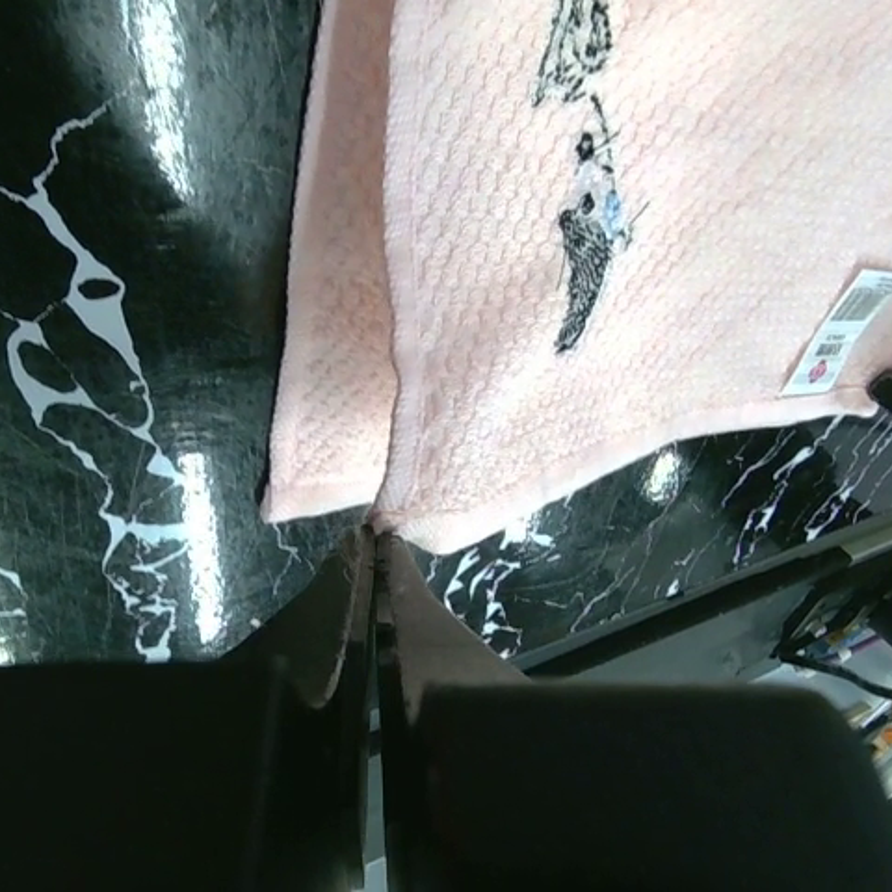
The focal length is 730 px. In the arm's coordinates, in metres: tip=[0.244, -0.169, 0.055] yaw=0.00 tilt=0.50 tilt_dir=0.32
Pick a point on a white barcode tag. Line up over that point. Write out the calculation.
White barcode tag: at (826, 354)
Going straight down, the gripper lands at: (296, 425)
Gap right in the image: about 0.196 m
Gap up in the image: about -0.027 m, after correcting for the viewing angle (in raw pixels, the point is above the landing spot)
Image right, in the arm's axes = (cos(yaw), sin(yaw)) = (cos(0.00), sin(0.00)) = (1.000, 0.000)
Image up, in the arm's axes = (-sin(yaw), cos(yaw)) = (0.000, 1.000)
Move = gap right * image right + gap up * image up = 0.196 * (1.000, 0.000) + (-0.027) * (0.000, 1.000) = (0.196, -0.027) m
Goal = tip + move = (0.244, -0.169) + (0.196, -0.027) = (0.440, -0.196) m
Distance to move = sqrt(0.196^2 + (-0.027)^2) = 0.198 m
Already lined up (within 0.02 m)? 0.198 >= 0.02, so no
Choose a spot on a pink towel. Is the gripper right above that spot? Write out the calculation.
Pink towel: at (588, 218)
Going straight down, the gripper lands at: (296, 425)
Gap right in the image: about 0.075 m
Gap up in the image: about 0.042 m
Image right, in the arm's axes = (cos(yaw), sin(yaw)) = (cos(0.00), sin(0.00)) = (1.000, 0.000)
Image up, in the arm's axes = (-sin(yaw), cos(yaw)) = (0.000, 1.000)
Move = gap right * image right + gap up * image up = 0.075 * (1.000, 0.000) + 0.042 * (0.000, 1.000) = (0.075, 0.042) m
Goal = tip + move = (0.244, -0.169) + (0.075, 0.042) = (0.319, -0.127) m
Distance to move = sqrt(0.075^2 + 0.042^2) = 0.086 m
Lined up (within 0.02 m)? 0.086 >= 0.02, so no
